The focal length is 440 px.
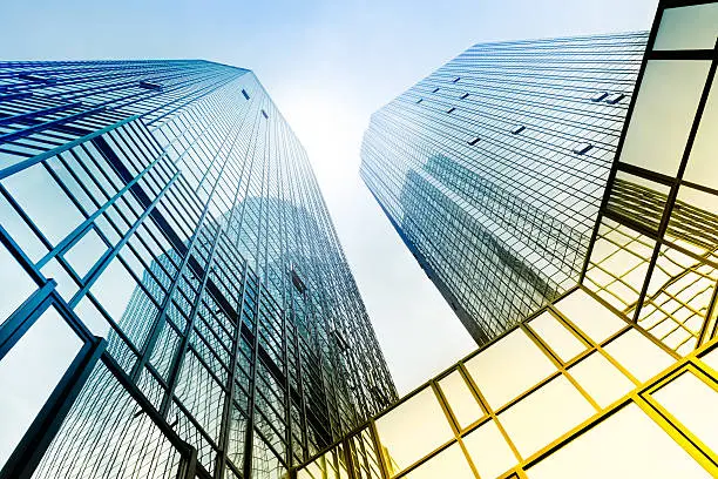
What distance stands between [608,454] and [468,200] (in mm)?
60005

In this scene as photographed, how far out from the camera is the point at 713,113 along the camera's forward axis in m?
9.00

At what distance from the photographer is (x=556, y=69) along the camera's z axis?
75500 millimetres

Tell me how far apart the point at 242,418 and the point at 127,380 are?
8.20 meters

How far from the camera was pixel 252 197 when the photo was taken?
155 ft

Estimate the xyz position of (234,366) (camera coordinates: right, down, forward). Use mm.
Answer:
(-5591, 5696, 19484)

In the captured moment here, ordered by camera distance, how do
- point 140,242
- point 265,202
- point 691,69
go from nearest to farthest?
point 691,69 < point 140,242 < point 265,202

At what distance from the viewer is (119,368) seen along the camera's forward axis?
10039mm

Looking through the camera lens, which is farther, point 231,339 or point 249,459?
point 231,339

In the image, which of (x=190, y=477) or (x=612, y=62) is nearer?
(x=190, y=477)

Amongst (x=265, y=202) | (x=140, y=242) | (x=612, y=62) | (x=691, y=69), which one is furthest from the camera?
(x=612, y=62)

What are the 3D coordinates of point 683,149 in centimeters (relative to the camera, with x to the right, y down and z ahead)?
(739, -205, 992)

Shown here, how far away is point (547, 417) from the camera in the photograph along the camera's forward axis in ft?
30.3

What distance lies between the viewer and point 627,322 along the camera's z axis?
35.3 feet

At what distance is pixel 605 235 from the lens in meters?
13.3

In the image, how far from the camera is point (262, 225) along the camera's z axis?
45.0 metres

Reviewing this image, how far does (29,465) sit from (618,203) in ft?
48.4

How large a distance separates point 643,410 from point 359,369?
139 ft

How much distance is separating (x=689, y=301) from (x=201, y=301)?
726 inches

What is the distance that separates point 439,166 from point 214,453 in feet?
232

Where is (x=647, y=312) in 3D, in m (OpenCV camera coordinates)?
(7.20, 1.83, 10.88)

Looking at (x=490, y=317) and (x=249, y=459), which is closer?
(x=249, y=459)

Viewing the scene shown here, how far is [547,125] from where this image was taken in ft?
196
